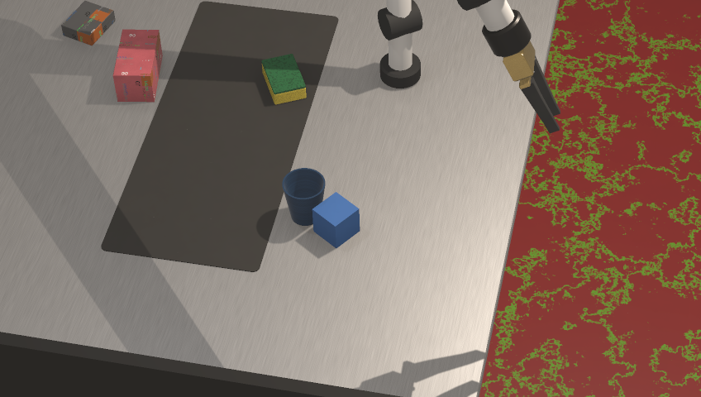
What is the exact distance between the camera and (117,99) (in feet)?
10.38

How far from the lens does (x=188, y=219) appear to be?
116.40 inches

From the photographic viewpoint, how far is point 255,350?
2757 millimetres

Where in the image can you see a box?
(88, 22)

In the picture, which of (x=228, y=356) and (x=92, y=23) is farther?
(x=92, y=23)

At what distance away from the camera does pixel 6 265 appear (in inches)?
114.07

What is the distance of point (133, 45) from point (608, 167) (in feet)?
4.14

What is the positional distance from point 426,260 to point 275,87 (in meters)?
0.49

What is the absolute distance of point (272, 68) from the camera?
3171 millimetres

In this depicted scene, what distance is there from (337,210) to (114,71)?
54.8 cm

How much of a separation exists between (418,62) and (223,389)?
1.12m

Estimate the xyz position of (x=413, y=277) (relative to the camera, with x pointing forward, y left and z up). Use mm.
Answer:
(2854, -108, -135)

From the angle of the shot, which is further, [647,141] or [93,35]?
[647,141]

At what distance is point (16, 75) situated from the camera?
3.23 metres

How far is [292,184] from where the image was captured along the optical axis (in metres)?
2.93

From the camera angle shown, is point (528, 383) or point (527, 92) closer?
point (527, 92)

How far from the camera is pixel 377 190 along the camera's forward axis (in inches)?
117.91

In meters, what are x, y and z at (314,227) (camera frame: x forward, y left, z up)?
(2.922, 0.063, -0.051)
